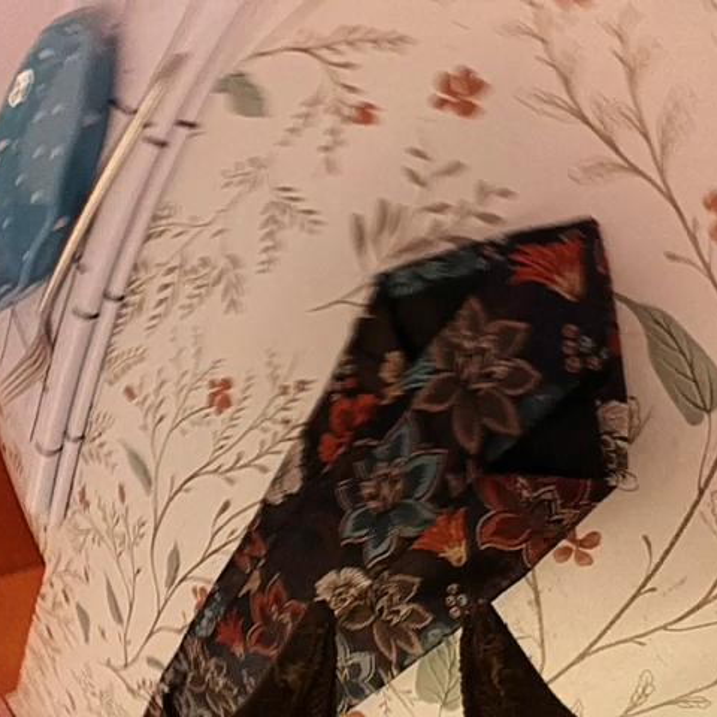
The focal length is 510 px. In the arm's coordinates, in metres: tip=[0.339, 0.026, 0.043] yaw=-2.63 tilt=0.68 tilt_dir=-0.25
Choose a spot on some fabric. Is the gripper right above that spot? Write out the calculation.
Fabric: pixel (445, 462)
Going straight down, the gripper lands at: (458, 563)
Error right in the picture ≈ 0.000 m
Error up in the picture ≈ 0.028 m
Picture right, in the arm's axes = (cos(yaw), sin(yaw)) = (cos(-2.63), sin(-2.63)) = (-0.872, -0.490)
Picture up, in the arm's axes = (-sin(yaw), cos(yaw)) = (0.490, -0.872)
Move = error right × picture right + error up × picture up = 0.000 × (-0.872, -0.490) + 0.028 × (0.490, -0.872) = (0.014, -0.024) m
Target = tip + move = (0.339, 0.026) + (0.014, -0.024) = (0.353, 0.002) m
Distance to move = √(0.014² + (-0.024)²) = 0.028 m
Lined up (within 0.02 m)? 0.028 ≥ 0.02, so no
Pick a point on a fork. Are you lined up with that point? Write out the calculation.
Fork: pixel (32, 366)
Going straight down, the gripper lands at: (458, 563)
Error right in the picture ≈ -0.273 m
Error up in the picture ≈ 0.053 m
Picture right, in the arm's axes = (cos(yaw), sin(yaw)) = (cos(-2.63), sin(-2.63)) = (-0.872, -0.490)
Picture up, in the arm's axes = (-sin(yaw), cos(yaw)) = (0.490, -0.872)
Move = error right × picture right + error up × picture up = -0.273 × (-0.872, -0.490) + 0.053 × (0.490, -0.872) = (0.264, 0.088) m
Target = tip + move = (0.339, 0.026) + (0.264, 0.088) = (0.603, 0.114) m
Distance to move = √(0.264² + 0.088²) = 0.278 m
Lined up (within 0.02 m)? 0.278 ≥ 0.02, so no
